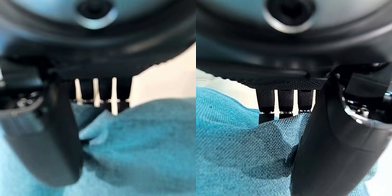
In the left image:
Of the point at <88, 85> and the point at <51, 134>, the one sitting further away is the point at <88, 85>.
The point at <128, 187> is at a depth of 9.7 cm.
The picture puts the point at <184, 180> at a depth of 9.3 cm.
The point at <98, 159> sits 10.4 cm from the camera.
